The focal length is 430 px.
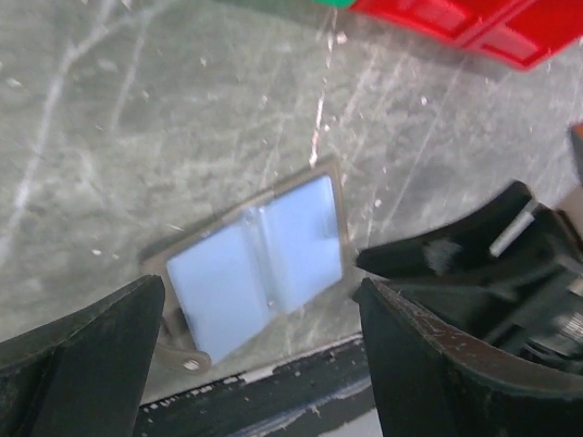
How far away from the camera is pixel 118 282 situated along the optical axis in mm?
245

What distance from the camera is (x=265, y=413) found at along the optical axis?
1.206 ft

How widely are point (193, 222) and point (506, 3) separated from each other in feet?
0.832

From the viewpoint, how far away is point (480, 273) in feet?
0.814

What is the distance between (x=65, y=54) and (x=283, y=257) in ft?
0.597

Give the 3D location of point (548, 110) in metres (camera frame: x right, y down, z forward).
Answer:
(0.312, -0.131, 0.527)

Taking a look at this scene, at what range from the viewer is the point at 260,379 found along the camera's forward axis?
35.1cm

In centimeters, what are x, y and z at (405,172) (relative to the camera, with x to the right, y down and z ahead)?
(10.1, -4.1, 38.5)

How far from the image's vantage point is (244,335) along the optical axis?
305mm

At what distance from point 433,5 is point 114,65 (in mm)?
195

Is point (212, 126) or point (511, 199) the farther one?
point (511, 199)

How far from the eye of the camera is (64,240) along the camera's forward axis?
0.717ft

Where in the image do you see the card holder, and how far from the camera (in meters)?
(257, 267), 0.295 meters

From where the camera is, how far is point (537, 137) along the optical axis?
53.3 centimetres

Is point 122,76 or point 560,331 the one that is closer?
point 122,76

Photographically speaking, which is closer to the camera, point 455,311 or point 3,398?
point 3,398

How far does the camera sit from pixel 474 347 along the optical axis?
0.089 meters

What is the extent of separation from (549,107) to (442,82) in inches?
9.28
